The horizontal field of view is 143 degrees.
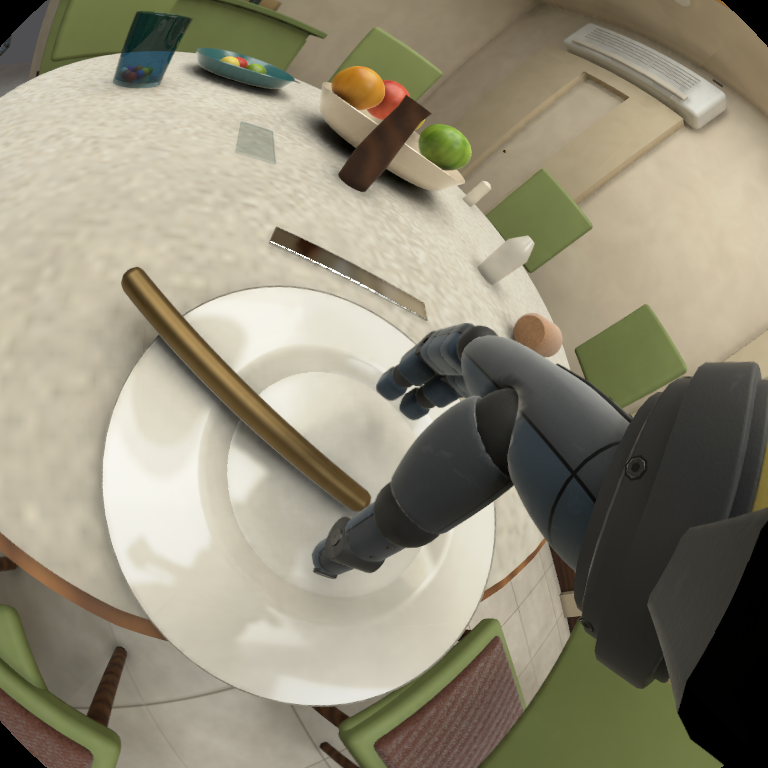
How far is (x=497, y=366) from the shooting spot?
0.270ft

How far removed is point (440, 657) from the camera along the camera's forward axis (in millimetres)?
132

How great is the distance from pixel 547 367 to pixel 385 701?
617mm

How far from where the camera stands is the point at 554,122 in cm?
149.1

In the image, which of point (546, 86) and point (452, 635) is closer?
point (452, 635)

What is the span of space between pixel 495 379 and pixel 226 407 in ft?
0.41

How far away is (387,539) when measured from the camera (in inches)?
3.36

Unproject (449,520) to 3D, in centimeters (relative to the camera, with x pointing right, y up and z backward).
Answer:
(1.7, -3.6, -7.5)

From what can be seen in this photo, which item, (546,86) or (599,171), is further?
(546,86)

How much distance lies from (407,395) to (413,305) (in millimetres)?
161

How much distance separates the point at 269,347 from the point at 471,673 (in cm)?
67.7

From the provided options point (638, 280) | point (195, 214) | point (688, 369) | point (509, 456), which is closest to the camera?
point (509, 456)

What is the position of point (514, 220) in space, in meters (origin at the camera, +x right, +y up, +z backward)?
(0.678, 0.850, -1.347)

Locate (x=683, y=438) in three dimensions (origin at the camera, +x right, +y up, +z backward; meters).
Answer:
(0.040, -0.007, -0.027)

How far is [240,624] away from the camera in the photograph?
9.2cm

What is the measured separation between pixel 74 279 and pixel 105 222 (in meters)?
0.06

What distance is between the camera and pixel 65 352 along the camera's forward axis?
9.8 cm

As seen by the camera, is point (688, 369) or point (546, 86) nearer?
point (688, 369)

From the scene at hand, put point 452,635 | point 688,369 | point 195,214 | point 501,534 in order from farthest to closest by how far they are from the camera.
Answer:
point 688,369 > point 501,534 > point 195,214 > point 452,635

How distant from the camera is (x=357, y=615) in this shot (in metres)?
0.13

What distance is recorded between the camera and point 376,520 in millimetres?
87

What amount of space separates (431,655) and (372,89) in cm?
69.4

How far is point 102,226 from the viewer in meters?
0.13
